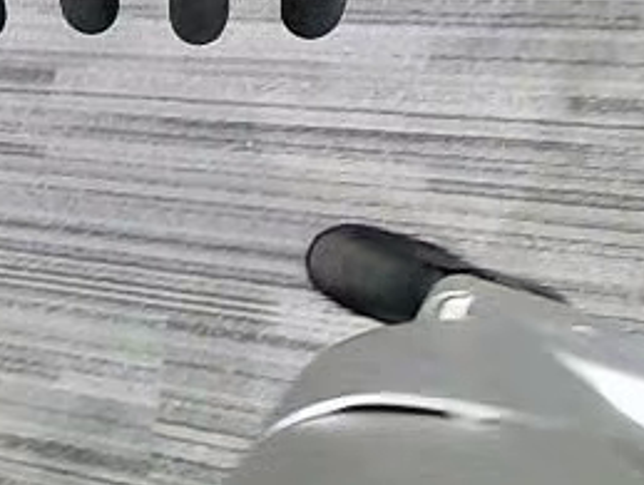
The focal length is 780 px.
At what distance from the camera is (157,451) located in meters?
0.645

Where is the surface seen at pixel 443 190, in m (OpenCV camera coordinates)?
(0.088, -0.041, 0.622)

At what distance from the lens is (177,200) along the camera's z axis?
63.5cm

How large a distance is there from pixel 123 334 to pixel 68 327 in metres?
0.049

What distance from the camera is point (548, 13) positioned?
2.011 ft

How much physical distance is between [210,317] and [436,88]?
0.819ft

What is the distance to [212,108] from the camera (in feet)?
2.066

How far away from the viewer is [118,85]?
0.635m

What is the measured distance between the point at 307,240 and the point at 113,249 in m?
0.161

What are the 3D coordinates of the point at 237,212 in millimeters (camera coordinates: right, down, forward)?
(-67, -23, 632)

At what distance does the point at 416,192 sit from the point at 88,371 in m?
0.302

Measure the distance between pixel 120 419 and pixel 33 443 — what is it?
8.2cm

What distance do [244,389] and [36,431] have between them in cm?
18.5

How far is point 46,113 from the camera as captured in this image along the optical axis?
25.23 inches

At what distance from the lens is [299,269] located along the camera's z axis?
63.0cm

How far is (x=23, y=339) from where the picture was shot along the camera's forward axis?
2.128 ft

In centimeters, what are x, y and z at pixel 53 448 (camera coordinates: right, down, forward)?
(-22.5, 17.5, 65.1)

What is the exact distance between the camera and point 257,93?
2.056ft
